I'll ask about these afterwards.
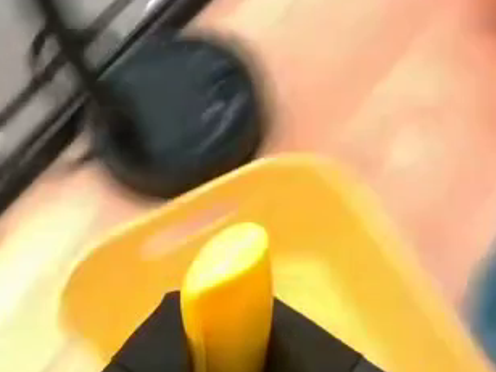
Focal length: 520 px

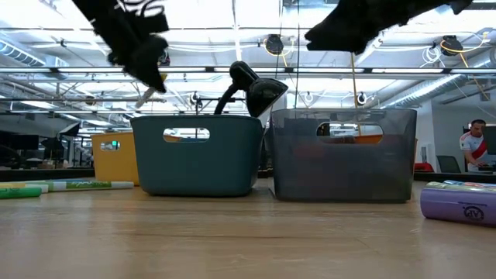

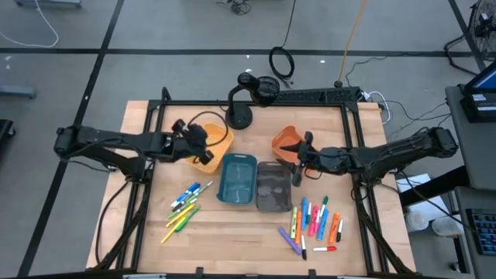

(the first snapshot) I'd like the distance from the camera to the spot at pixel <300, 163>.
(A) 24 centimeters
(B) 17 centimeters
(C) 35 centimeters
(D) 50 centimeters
(A)
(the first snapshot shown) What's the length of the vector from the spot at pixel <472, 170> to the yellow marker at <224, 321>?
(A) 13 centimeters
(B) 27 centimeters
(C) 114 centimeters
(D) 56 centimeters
(B)
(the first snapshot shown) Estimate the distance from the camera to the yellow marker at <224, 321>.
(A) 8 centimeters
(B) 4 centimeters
(A)
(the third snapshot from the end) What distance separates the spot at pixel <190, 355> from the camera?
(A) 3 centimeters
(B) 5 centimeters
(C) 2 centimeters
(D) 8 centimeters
(D)
